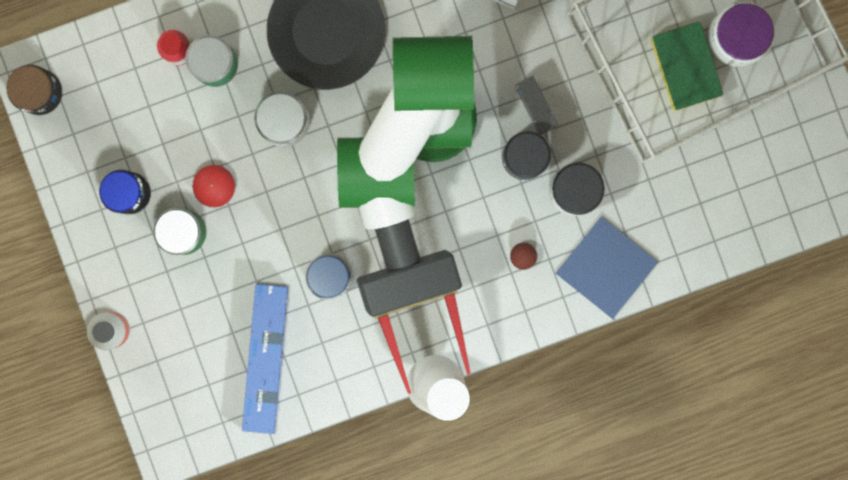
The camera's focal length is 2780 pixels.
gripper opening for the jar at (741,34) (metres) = 0.1
